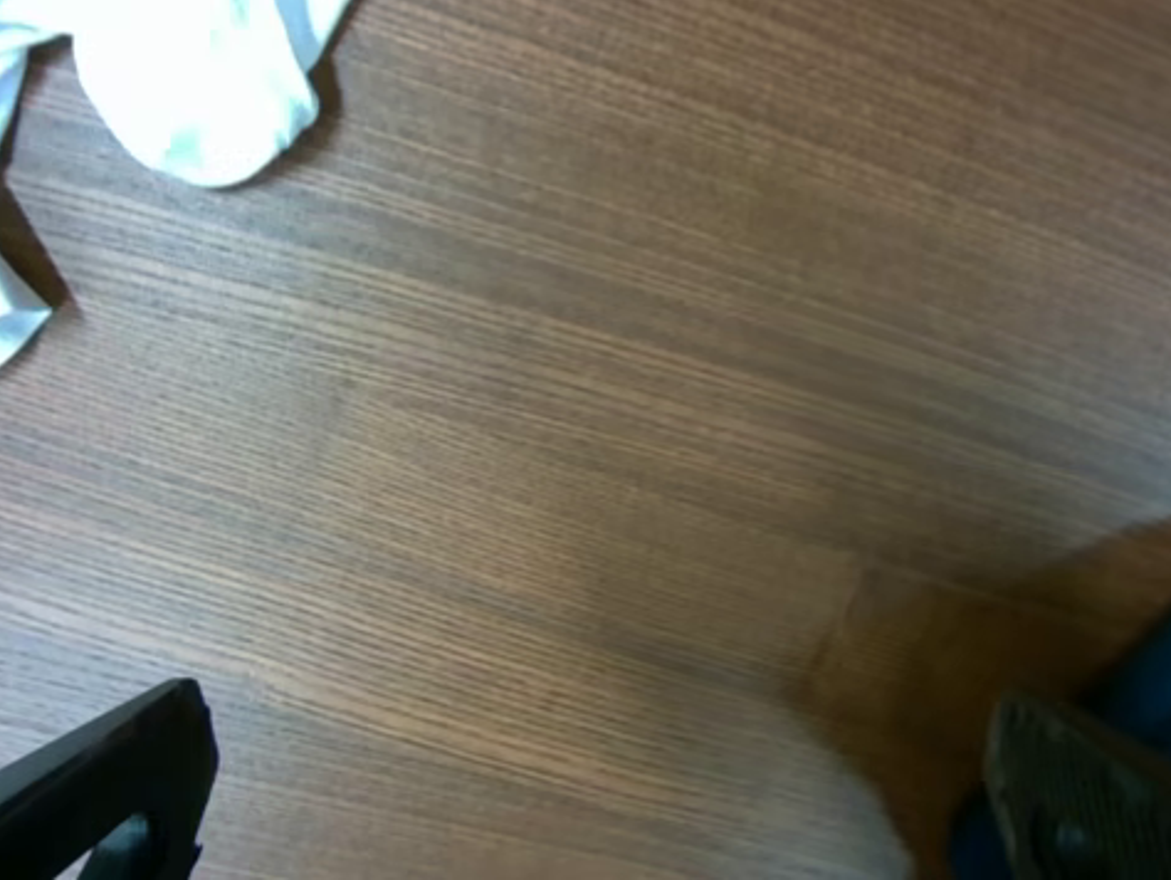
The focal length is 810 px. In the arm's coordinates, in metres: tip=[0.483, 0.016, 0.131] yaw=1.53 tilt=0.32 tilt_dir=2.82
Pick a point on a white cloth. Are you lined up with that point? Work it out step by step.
White cloth: pixel (196, 55)
Going straight down, the gripper lands at: (560, 477)
Gap right in the picture ≈ -0.090 m
Gap up in the picture ≈ 0.109 m
Picture right, in the arm's axes = (cos(yaw), sin(yaw)) = (cos(1.53), sin(1.53)) = (0.041, 0.999)
Picture up, in the arm's axes = (-sin(yaw), cos(yaw)) = (-0.999, 0.041)
Move = gap right × picture right + gap up × picture up = -0.090 × (0.041, 0.999) + 0.109 × (-0.999, 0.041) = (-0.113, -0.085) m
New position = tip + move = (0.483, 0.016) + (-0.113, -0.085) = (0.370, -0.069) m
Distance to move = √((-0.113)² + (-0.085)²) = 0.141 m
Lined up (within 0.02 m)? 0.141 ≥ 0.02, so no
